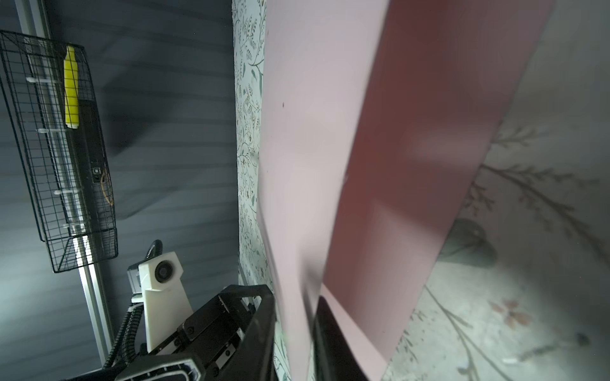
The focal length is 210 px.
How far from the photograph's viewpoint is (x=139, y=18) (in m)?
0.47

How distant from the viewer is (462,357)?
0.09 metres

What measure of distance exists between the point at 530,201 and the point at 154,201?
2.226 feet

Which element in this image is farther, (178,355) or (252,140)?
(252,140)

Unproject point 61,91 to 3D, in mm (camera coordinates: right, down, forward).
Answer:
(-472, -180, 433)

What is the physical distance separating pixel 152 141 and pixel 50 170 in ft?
0.65

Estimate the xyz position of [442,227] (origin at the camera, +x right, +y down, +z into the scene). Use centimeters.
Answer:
(6.6, 1.7, 9.6)

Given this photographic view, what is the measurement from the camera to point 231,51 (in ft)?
1.84

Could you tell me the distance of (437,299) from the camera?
0.10 metres

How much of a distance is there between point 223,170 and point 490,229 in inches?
24.35

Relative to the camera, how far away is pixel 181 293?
24.2 centimetres

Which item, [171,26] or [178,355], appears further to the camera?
[171,26]

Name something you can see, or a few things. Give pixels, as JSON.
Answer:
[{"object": "folder", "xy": [314, 132]}]

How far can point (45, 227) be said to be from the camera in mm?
481

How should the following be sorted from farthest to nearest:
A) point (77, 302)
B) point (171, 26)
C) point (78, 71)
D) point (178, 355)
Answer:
point (77, 302) > point (171, 26) > point (78, 71) > point (178, 355)

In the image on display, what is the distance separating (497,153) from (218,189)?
63.5cm

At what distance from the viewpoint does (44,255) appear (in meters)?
0.50

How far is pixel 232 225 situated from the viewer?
684 mm
